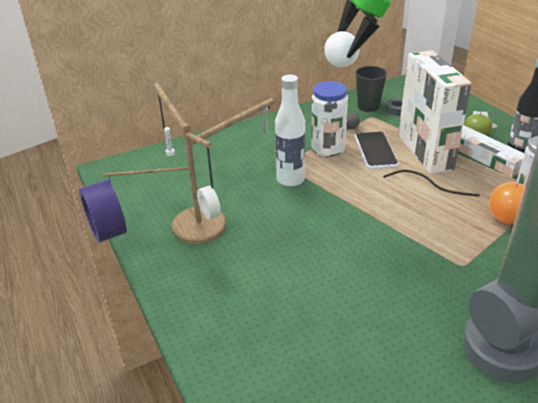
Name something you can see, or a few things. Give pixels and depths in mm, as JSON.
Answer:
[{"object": "ball", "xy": [340, 49], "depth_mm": 934}]

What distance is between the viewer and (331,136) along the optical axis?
1.263 meters

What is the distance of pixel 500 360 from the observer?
811 millimetres

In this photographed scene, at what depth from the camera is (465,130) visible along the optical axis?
4.276 feet

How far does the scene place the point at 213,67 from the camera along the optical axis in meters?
1.493

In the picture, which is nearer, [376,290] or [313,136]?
[376,290]

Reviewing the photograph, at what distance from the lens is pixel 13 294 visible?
2.254 metres

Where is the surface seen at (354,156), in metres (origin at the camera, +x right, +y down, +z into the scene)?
(0.191, -0.101, 1.301)

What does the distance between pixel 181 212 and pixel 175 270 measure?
14.9 cm

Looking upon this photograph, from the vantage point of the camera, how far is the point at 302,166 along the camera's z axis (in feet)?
3.946

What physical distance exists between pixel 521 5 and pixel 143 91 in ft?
3.271

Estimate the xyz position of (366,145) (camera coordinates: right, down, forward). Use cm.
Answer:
(22.1, -12.7, 132.1)

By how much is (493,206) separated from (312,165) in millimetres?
389

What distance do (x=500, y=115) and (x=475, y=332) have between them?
756 millimetres

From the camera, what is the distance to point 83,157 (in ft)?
4.780

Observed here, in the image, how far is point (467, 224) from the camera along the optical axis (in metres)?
1.100

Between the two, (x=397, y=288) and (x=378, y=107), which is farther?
(x=378, y=107)

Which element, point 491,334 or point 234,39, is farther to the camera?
point 234,39
